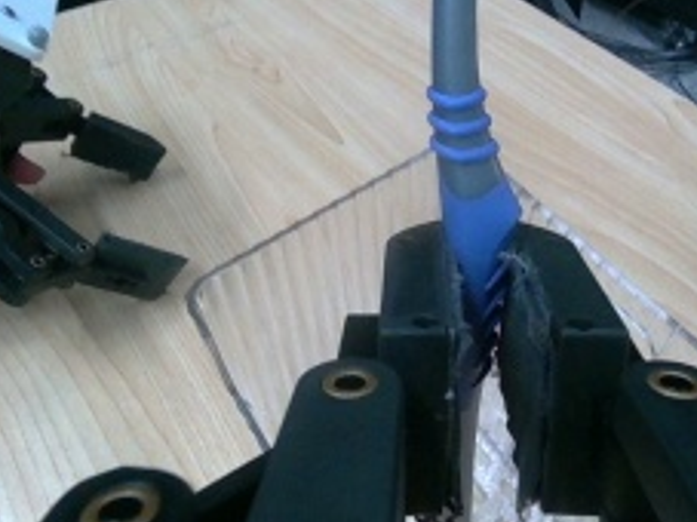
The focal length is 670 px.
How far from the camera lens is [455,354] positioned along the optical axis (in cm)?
7.8

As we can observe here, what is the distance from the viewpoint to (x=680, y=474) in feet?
0.184

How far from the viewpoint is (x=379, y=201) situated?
191 millimetres

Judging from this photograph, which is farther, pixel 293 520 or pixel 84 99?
pixel 84 99

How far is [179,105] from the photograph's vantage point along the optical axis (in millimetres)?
408

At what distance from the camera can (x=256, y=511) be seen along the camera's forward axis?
56mm

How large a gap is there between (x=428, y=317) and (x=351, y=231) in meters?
0.114

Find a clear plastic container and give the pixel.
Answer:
(222,330)

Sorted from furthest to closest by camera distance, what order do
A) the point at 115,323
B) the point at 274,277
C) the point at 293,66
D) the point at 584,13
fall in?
the point at 584,13 → the point at 293,66 → the point at 115,323 → the point at 274,277

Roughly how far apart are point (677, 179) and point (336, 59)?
8.71 inches

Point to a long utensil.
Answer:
[465,142]

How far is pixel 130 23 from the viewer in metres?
0.473

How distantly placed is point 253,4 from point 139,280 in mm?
275

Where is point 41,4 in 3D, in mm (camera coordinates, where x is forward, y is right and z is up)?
(250, -111, 93)

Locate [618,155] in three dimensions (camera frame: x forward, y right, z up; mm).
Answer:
(361, 152, 59)

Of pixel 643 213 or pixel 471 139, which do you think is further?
pixel 643 213

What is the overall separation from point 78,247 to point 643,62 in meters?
1.489

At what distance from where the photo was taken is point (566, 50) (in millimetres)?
430

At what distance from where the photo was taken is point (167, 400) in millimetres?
275
